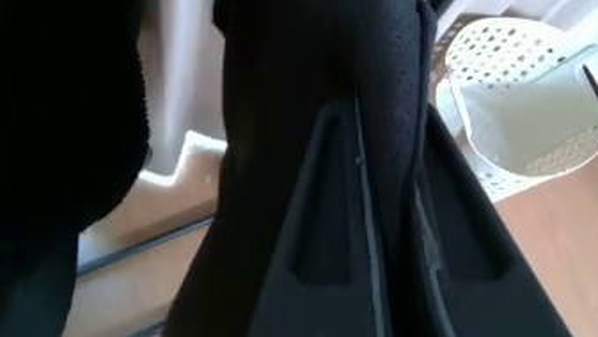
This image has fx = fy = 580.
Point (x=495, y=141) lies at roughly 1.3 m from the camera.
Of the pair point (x=153, y=291) and point (x=597, y=313), the one farther out is point (x=597, y=313).
When point (x=556, y=224) and point (x=497, y=22) are compared by camera distance, the farther is point (x=556, y=224).
Point (x=556, y=224) and point (x=497, y=22) sit about 0.6 m from each other.
Point (x=139, y=300) and point (x=597, y=313) sit about 1.0 m from each other.
Point (x=499, y=38) has a depth from the camera of 1.2 m.
Measured from the camera, point (x=139, y=300) is 1.2 m away.
